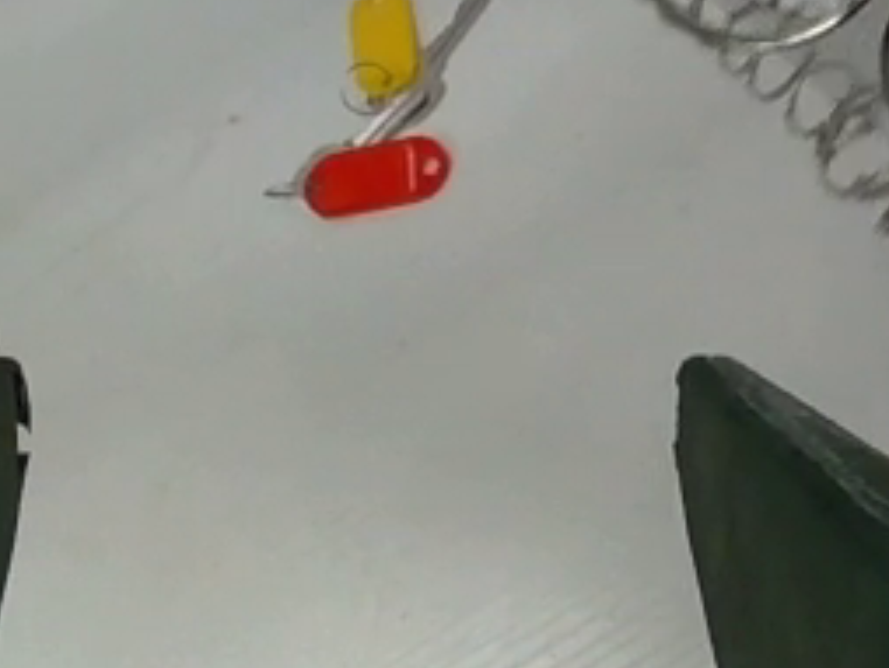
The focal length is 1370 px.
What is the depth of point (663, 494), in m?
0.347
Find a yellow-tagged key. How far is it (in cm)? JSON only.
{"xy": [386, 47], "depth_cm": 45.4}
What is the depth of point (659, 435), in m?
0.355
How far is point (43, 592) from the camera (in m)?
0.420
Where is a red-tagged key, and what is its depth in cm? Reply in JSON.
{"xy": [386, 173], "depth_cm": 43.0}
